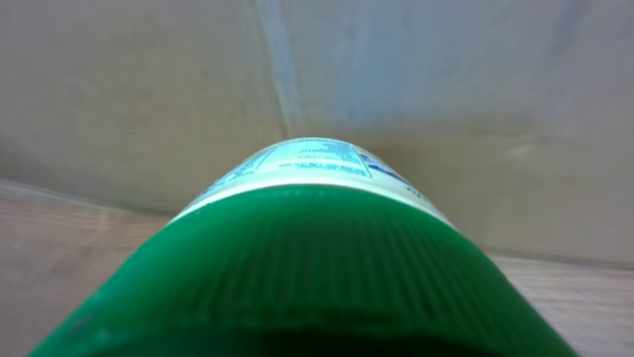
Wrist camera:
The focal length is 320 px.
From the viewpoint of this photo, pixel x=144, y=102 is 0.236 m away.
The distance from the camera to pixel x=21, y=230 is 0.371 m.
Of pixel x=88, y=268 and pixel x=319, y=91, the one with the larger depth is pixel x=88, y=268.
Seen from the camera, pixel x=601, y=264 lies at a depth of 0.242 m.
From the lens, pixel x=518, y=167 is about 0.196 m away.
Along the camera's viewing axis, pixel x=581, y=127 is 0.167 m out.
